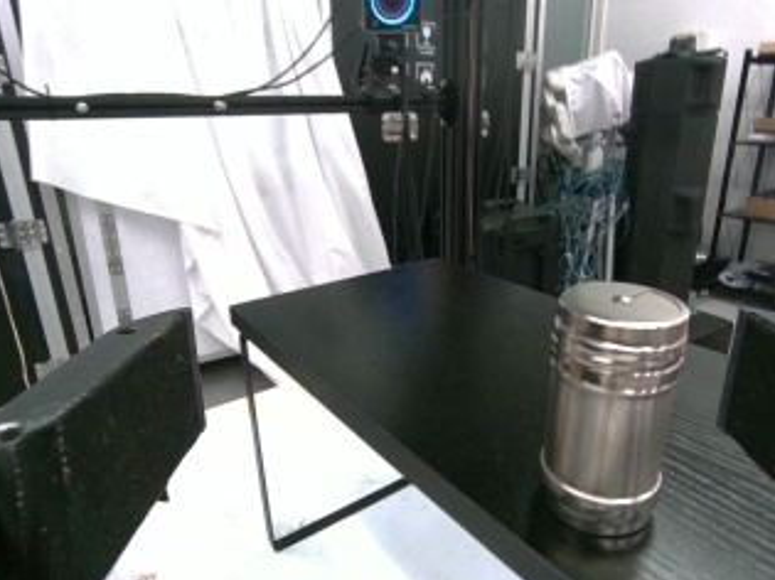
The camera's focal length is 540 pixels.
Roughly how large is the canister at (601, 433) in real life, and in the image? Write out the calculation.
Actual span ≈ 8.7 cm
Opposite edges: (583, 534), (629, 283)
Span in the image = √((629 − 583)² + (534 − 283)²) = 255 px
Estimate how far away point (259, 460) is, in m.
0.419
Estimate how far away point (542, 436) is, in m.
0.236
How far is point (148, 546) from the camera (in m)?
0.459
